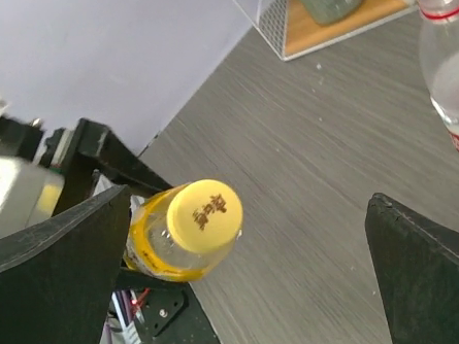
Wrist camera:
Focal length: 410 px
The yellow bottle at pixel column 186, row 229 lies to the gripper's left.
